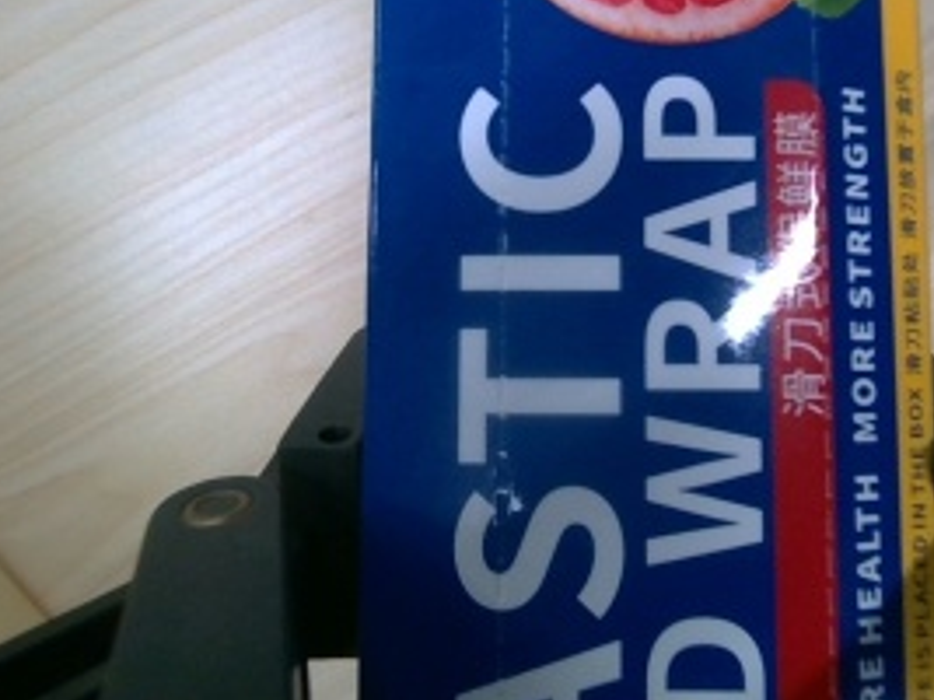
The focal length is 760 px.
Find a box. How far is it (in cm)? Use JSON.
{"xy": [652, 509], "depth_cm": 7.0}
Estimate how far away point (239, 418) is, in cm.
24.9
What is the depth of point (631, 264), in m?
0.072
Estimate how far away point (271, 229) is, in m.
0.246
